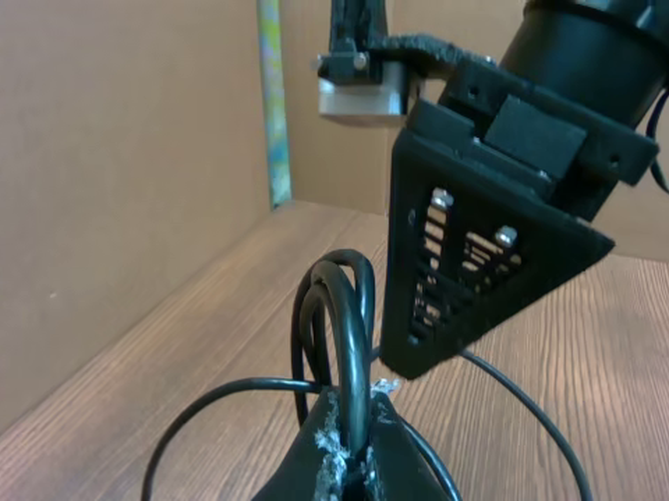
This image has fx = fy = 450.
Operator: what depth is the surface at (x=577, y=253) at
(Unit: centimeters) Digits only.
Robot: 11.6
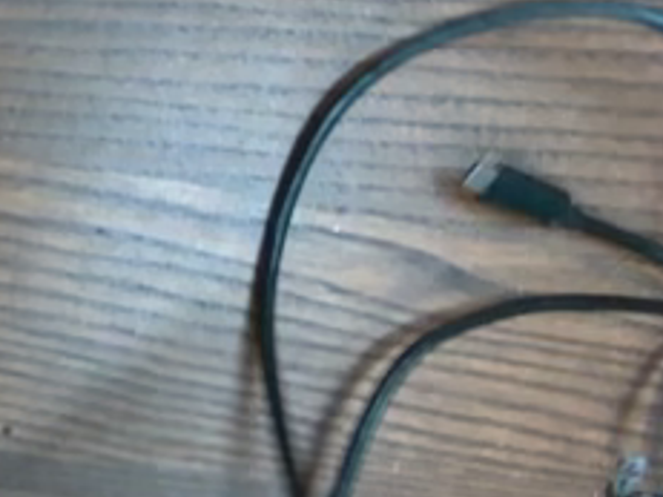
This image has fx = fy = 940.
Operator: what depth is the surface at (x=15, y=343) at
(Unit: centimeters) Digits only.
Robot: 22.5
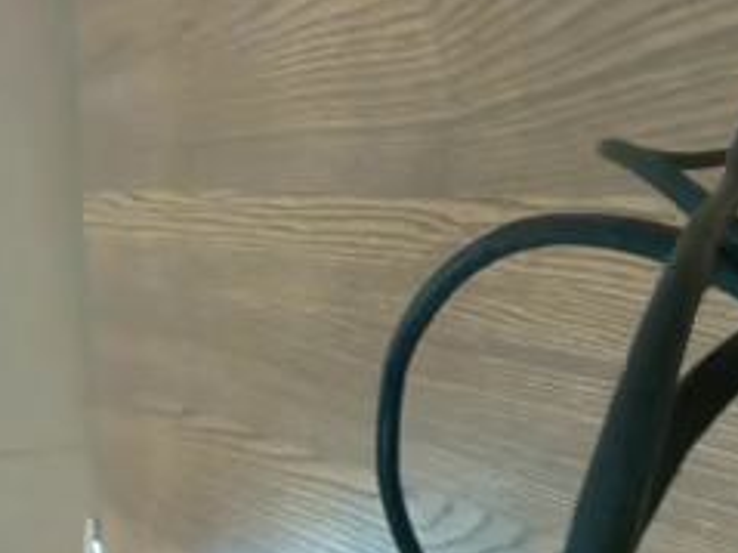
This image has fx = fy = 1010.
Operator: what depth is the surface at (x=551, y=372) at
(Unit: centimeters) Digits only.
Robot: 47.3
